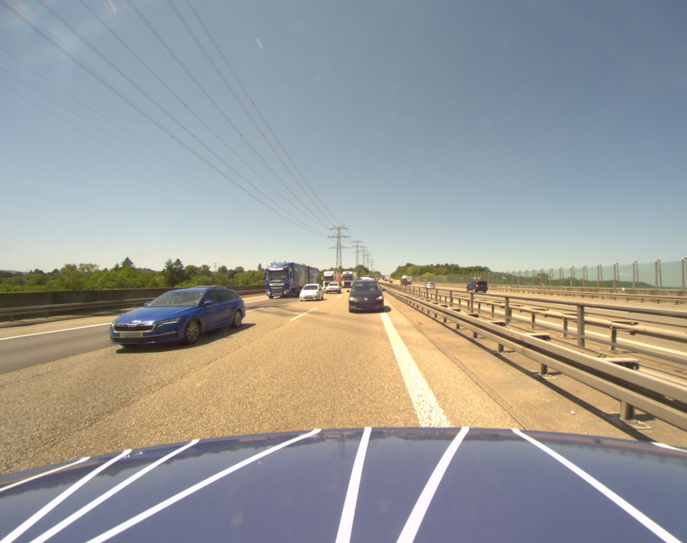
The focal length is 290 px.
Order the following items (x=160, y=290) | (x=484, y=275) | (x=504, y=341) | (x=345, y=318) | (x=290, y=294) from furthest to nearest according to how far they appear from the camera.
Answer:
1. (x=484, y=275)
2. (x=290, y=294)
3. (x=160, y=290)
4. (x=345, y=318)
5. (x=504, y=341)

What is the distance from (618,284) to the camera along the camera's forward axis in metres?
25.4

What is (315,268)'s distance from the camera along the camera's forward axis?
45.4 metres

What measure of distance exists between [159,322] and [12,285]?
11632cm

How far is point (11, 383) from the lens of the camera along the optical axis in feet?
18.8

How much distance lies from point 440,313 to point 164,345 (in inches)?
278

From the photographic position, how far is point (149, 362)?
677cm

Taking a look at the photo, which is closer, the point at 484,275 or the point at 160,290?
the point at 160,290

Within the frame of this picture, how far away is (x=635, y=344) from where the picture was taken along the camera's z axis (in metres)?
4.78

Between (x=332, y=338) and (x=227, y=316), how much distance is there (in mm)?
3727

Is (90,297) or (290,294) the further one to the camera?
(290,294)

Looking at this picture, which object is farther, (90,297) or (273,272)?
(273,272)

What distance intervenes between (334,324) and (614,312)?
1622 cm

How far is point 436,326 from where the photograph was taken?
364 inches

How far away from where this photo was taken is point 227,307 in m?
9.88

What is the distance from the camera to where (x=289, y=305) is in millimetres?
21535

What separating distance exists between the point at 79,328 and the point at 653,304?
120ft

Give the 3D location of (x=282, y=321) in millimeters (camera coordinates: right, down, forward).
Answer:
(-2615, 2204, 12683)

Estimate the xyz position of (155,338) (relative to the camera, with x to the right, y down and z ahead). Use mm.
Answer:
(-4312, 1556, 7012)

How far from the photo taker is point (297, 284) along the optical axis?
33.9 m

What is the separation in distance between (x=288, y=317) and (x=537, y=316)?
34.3 feet

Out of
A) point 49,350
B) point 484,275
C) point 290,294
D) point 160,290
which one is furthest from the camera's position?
point 484,275

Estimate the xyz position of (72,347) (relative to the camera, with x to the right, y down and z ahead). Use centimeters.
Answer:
(-765, 219, 883)
